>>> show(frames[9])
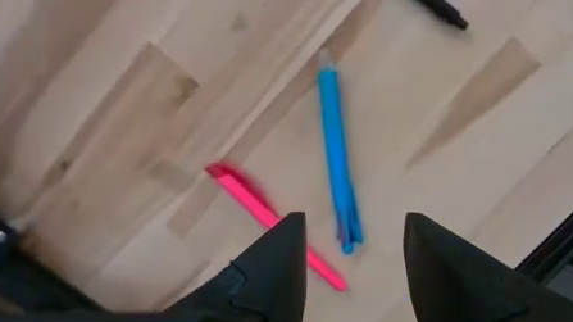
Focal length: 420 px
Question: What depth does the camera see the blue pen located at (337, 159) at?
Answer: 29.0 cm

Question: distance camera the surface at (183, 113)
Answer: 29.5 cm

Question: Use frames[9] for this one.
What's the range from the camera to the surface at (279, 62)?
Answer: 28.6 cm

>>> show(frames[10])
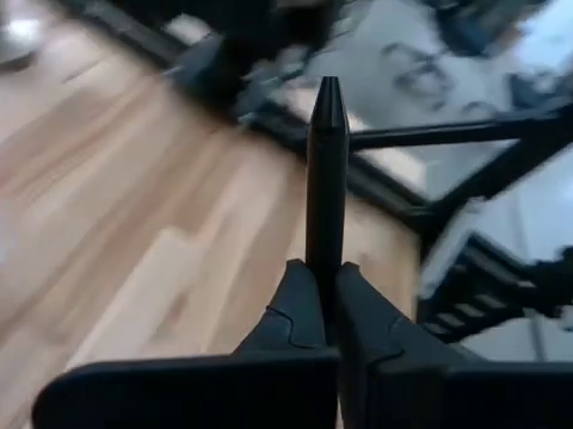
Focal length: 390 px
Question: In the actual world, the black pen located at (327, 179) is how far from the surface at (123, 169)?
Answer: 36.9 cm

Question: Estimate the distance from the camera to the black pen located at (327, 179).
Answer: 9.3 cm

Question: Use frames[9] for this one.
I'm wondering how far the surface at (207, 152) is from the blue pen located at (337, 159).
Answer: 9.2 cm

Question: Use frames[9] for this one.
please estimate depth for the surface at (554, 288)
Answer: 31.8 cm

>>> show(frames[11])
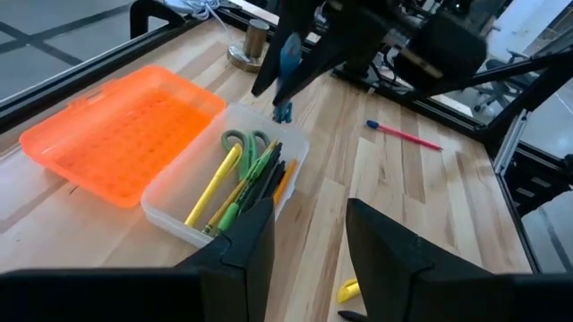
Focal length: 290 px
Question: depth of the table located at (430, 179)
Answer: 53.1 cm

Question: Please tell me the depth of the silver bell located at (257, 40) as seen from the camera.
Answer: 56.1 cm

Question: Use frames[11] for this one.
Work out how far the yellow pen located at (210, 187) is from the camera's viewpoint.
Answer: 34.2 cm

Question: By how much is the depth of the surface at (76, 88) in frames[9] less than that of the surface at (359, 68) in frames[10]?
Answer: 253.5 cm

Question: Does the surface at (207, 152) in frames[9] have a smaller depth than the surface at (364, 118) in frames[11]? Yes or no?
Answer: yes

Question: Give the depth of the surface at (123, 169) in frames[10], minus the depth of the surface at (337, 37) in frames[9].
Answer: 13.0 cm

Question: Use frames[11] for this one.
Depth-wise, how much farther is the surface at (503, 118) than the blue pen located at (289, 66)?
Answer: 46.7 cm

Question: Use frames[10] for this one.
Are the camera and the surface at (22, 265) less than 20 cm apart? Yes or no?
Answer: no

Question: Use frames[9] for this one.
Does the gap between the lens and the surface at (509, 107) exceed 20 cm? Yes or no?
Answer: yes

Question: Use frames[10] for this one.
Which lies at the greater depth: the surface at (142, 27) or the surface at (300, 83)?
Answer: the surface at (300, 83)

